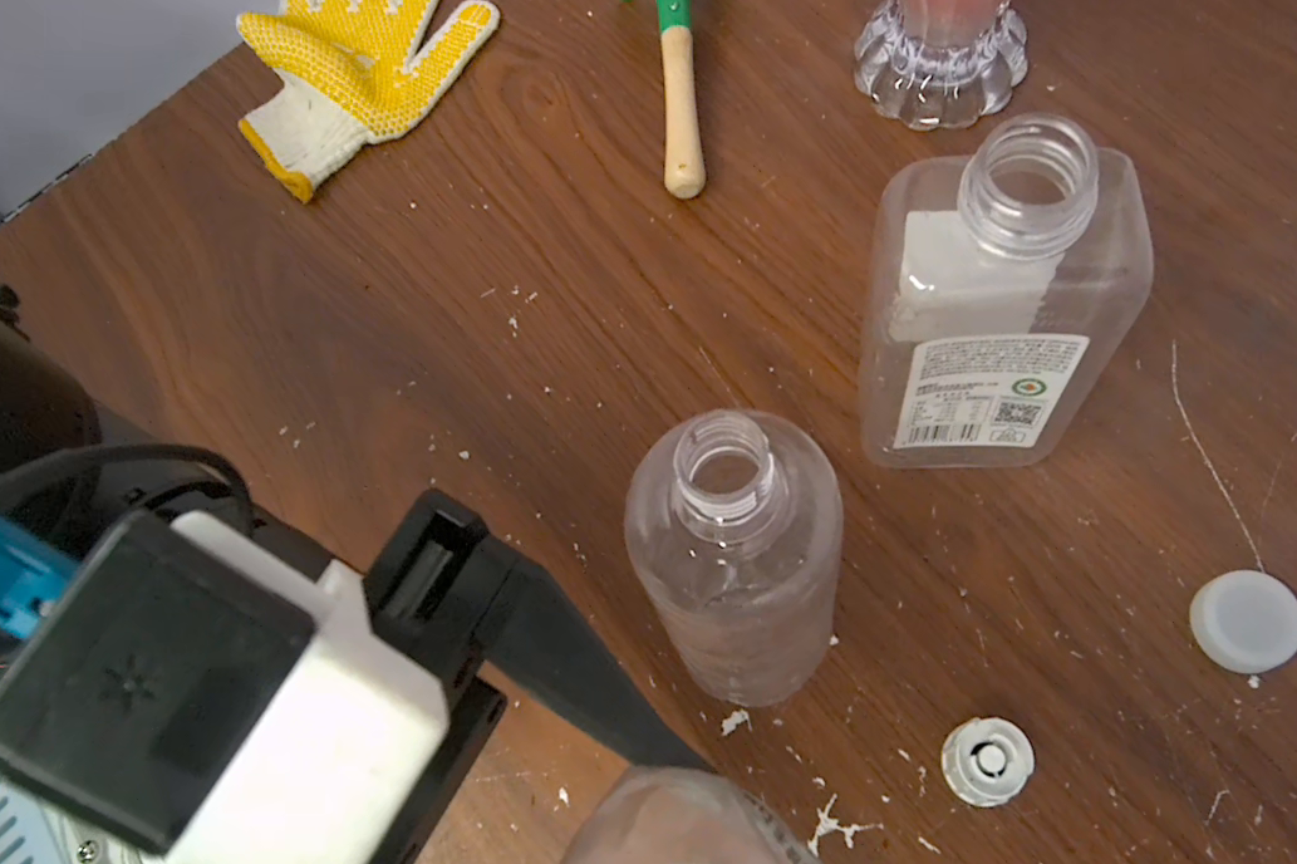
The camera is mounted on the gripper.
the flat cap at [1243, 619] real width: 1.9 inches.
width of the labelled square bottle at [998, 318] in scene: 3.8 inches.
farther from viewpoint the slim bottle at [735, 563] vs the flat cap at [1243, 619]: The flat cap.
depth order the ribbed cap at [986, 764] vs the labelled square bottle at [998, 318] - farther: The ribbed cap.
